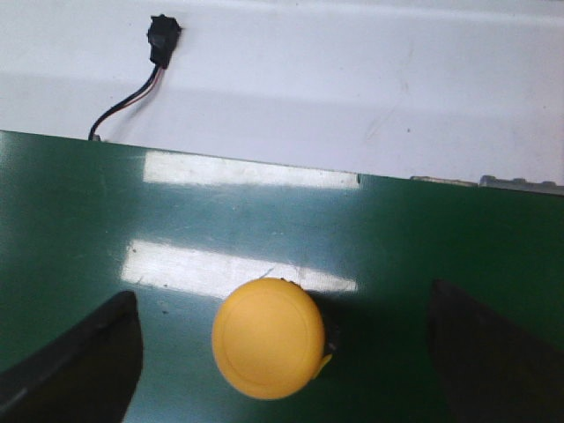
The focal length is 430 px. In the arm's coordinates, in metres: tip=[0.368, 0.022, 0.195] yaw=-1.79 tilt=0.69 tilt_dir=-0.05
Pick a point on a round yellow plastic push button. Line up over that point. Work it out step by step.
Round yellow plastic push button: at (269, 337)
Where the gripper would land: (299, 324)
Error right in the picture ~ -0.009 m
Error up in the picture ~ -0.004 m
Picture right, in the arm's axes = (cos(yaw), sin(yaw)) = (cos(-1.79), sin(-1.79)) = (-0.217, -0.976)
Picture up, in the arm's axes = (-sin(yaw), cos(yaw)) = (0.976, -0.217)
Move = error right * picture right + error up * picture up = -0.009 * (-0.217, -0.976) + (-0.004) * (0.976, -0.217) = (-0.002, 0.010) m
Goal = tip + move = (0.368, 0.022) + (-0.002, 0.010) = (0.366, 0.032) m
Distance to move = sqrt((-0.002)**2 + 0.010**2) = 0.010 m
Lined up before the move (within 0.02 m)? 0.010 < 0.02, so yes
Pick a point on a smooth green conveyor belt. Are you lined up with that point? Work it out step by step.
Smooth green conveyor belt: at (107, 212)
Where the gripper would land: (299, 324)
Error right in the picture ~ -0.115 m
Error up in the picture ~ 0.066 m
Picture right, in the arm's axes = (cos(yaw), sin(yaw)) = (cos(-1.79), sin(-1.79)) = (-0.217, -0.976)
Picture up, in the arm's axes = (-sin(yaw), cos(yaw)) = (0.976, -0.217)
Move = error right * picture right + error up * picture up = -0.115 * (-0.217, -0.976) + 0.066 * (0.976, -0.217) = (0.089, 0.098) m
Goal = tip + move = (0.368, 0.022) + (0.089, 0.098) = (0.457, 0.120) m
Distance to move = sqrt(0.089**2 + 0.098**2) = 0.132 m
Lined up (within 0.02 m)? 0.132 >= 0.02, so no
